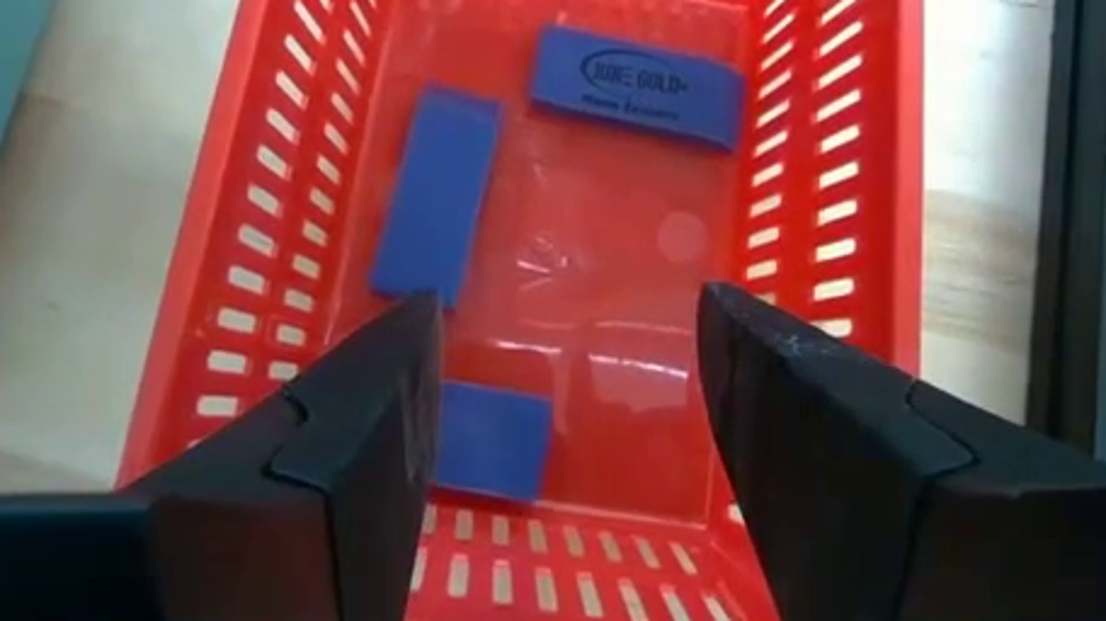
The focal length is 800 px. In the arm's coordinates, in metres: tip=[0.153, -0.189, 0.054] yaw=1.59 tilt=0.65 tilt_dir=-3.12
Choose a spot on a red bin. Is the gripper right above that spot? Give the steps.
Red bin: at (854, 127)
Going straight down, the gripper lands at: (557, 370)
Offset right in the image ≈ 0.054 m
Offset up in the image ≈ 0.041 m
Image right, in the arm's axes = (cos(yaw), sin(yaw)) = (cos(1.59), sin(1.59)) = (-0.019, 1.000)
Image up, in the arm's axes = (-sin(yaw), cos(yaw)) = (-1.000, -0.019)
Move = offset right · image right + offset up · image up = 0.054 · (-0.019, 1.000) + 0.041 · (-1.000, -0.019) = (-0.042, 0.053) m
Goal = tip + move = (0.153, -0.189) + (-0.042, 0.053) = (0.111, -0.136) m
Length of the move = √((-0.042)² + 0.053²) = 0.068 m
Lined up (within 0.02 m)? 0.068 ≥ 0.02, so no
